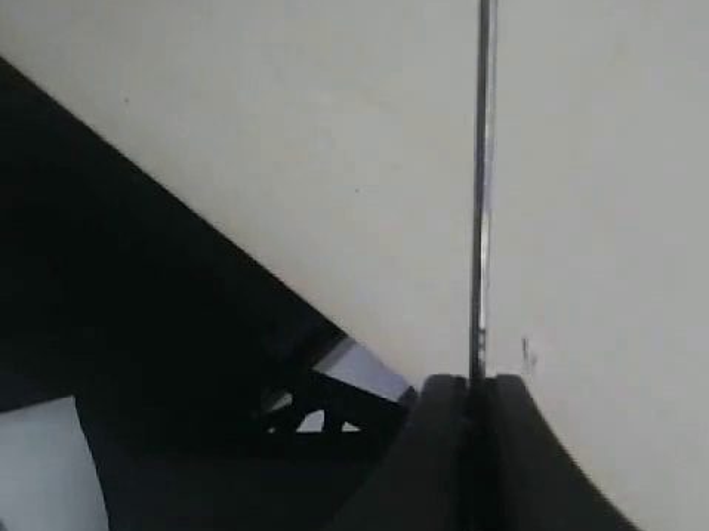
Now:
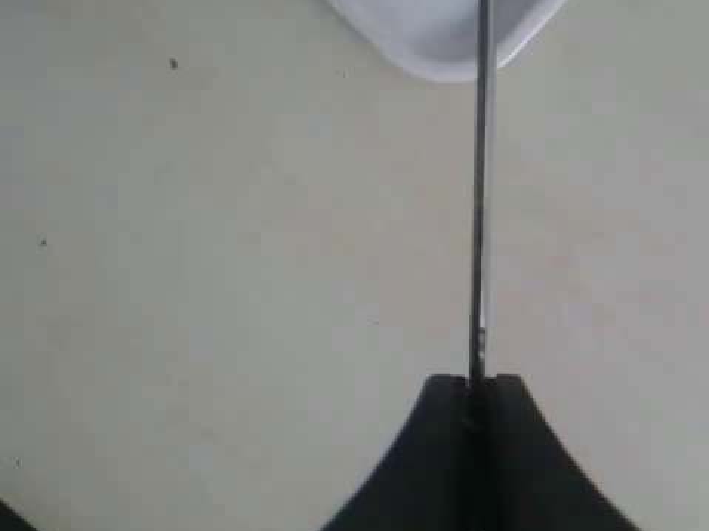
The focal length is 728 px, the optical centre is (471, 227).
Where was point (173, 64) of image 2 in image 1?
out of view
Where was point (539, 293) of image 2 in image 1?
out of view
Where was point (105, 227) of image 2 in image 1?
out of view
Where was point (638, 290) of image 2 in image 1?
out of view
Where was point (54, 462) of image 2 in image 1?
[169, 104]
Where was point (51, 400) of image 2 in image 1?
[163, 34]
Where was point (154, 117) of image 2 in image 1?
out of view
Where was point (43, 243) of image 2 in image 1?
out of view
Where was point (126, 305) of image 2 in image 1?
out of view
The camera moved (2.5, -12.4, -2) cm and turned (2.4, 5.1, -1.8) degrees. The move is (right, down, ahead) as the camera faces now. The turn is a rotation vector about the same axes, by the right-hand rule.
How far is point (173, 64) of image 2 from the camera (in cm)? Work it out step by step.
In image 1: out of view, so can't triangulate
Depth ≈ 25.1 cm
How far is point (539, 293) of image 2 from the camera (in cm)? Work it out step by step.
In image 1: out of view, so can't triangulate
Depth ≈ 26.3 cm
